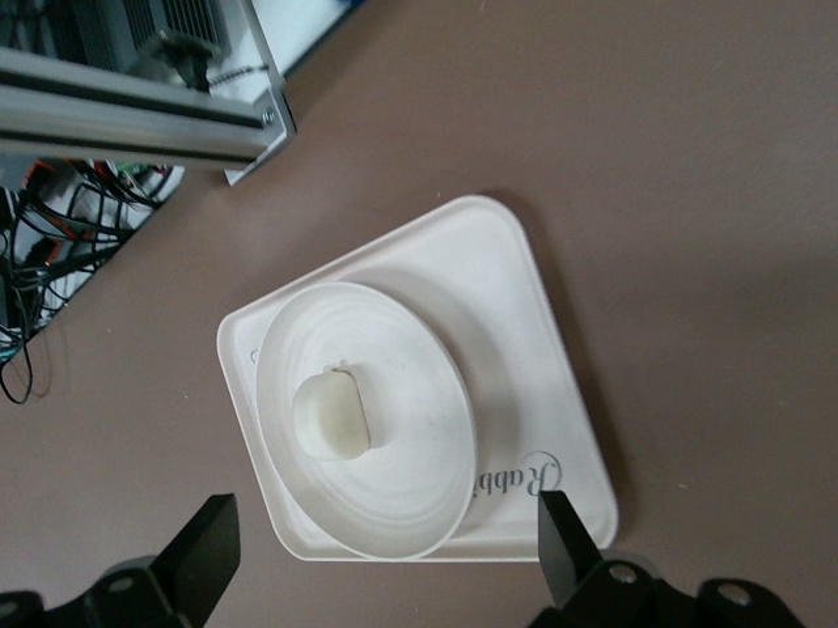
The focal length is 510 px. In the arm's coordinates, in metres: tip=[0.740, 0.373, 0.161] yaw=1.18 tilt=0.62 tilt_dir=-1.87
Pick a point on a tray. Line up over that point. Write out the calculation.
Tray: at (458, 264)
Going straight down, the gripper lands at: (557, 382)
Error right in the picture ~ -0.063 m
Error up in the picture ~ 0.065 m
Picture right, in the arm's axes = (cos(yaw), sin(yaw)) = (cos(1.18), sin(1.18)) = (0.381, 0.925)
Picture up, in the arm's axes = (-sin(yaw), cos(yaw)) = (-0.925, 0.381)
Move = error right * picture right + error up * picture up = -0.063 * (0.381, 0.925) + 0.065 * (-0.925, 0.381) = (-0.084, -0.034) m
Goal = tip + move = (0.740, 0.373) + (-0.084, -0.034) = (0.656, 0.339) m
Length of the move = sqrt((-0.084)**2 + (-0.034)**2) = 0.091 m
Lined up to begin with (within 0.02 m)? 0.091 >= 0.02, so no
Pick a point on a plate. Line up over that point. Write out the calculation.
Plate: at (394, 503)
Going straight down, the gripper lands at: (557, 382)
Error right in the picture ~ -0.119 m
Error up in the picture ~ -0.112 m
Picture right, in the arm's axes = (cos(yaw), sin(yaw)) = (cos(1.18), sin(1.18)) = (0.381, 0.925)
Picture up, in the arm's axes = (-sin(yaw), cos(yaw)) = (-0.925, 0.381)
Move = error right * picture right + error up * picture up = -0.119 * (0.381, 0.925) + (-0.112) * (-0.925, 0.381) = (0.058, -0.153) m
Goal = tip + move = (0.740, 0.373) + (0.058, -0.153) = (0.798, 0.220) m
Length of the move = sqrt(0.058**2 + (-0.153)**2) = 0.164 m
Lined up to begin with (within 0.02 m)? 0.164 >= 0.02, so no
